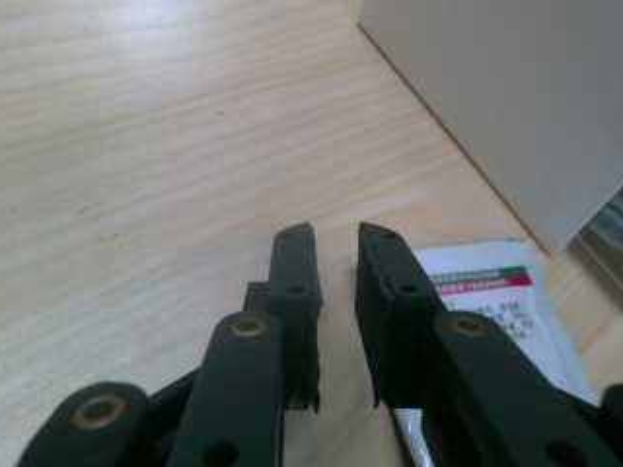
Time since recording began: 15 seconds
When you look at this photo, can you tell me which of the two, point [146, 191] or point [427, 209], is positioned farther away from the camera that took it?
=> point [427, 209]
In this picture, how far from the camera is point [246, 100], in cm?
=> 14.7
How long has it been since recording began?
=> 15 seconds
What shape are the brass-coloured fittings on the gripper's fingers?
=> Round, like rings
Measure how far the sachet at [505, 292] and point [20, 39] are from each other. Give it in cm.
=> 17.5
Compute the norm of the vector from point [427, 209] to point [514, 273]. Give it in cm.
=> 3.5
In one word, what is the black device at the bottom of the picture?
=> Gripper
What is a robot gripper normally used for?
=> It is used to grasp and hold objects so a robot can move them.
